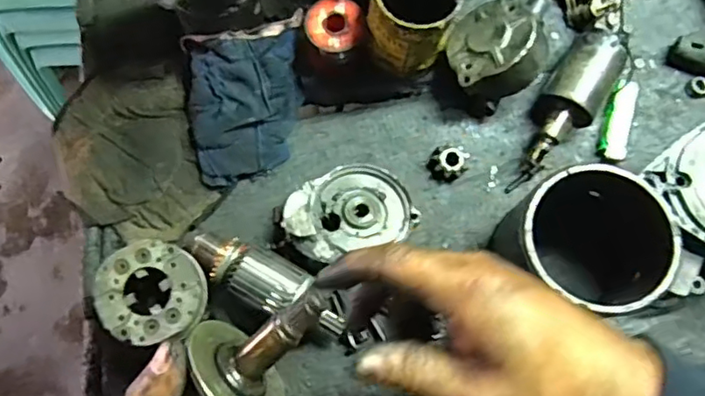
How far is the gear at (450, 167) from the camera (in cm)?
55.5
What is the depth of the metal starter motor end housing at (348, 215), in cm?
53.1
